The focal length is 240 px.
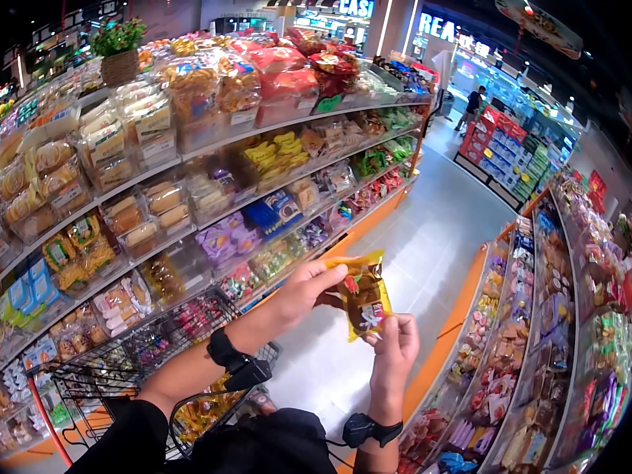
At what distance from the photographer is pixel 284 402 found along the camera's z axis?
1170mm

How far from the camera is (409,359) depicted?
273 mm

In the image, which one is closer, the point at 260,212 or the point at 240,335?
the point at 240,335

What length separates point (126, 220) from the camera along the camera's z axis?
0.50 metres

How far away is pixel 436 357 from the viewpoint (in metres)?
1.40

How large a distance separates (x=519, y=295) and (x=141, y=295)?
1849mm

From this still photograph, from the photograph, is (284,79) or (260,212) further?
(260,212)

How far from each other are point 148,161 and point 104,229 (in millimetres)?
296

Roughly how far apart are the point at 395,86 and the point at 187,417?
193.8 cm

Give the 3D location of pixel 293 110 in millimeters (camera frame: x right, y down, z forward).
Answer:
(-64, -413, 716)

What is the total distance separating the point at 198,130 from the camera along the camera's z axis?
1.676 feet

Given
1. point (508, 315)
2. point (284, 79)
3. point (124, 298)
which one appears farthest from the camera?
point (508, 315)

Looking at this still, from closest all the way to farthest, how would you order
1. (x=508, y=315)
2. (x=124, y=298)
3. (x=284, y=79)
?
(x=284, y=79)
(x=124, y=298)
(x=508, y=315)

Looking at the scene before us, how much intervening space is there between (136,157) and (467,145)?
554.9 centimetres

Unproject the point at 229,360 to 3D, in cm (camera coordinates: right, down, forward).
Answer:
(-11.6, 17.2, 28.8)

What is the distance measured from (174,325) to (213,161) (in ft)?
2.34

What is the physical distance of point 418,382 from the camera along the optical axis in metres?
1.29

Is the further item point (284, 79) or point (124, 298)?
point (124, 298)

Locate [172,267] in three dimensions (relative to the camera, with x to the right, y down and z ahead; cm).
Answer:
(-62.9, 13.4, 92.9)

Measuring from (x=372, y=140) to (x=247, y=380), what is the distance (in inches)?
53.71

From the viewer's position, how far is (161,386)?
0.24 metres

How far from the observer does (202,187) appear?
0.74 meters

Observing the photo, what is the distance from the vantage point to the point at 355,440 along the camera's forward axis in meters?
0.28
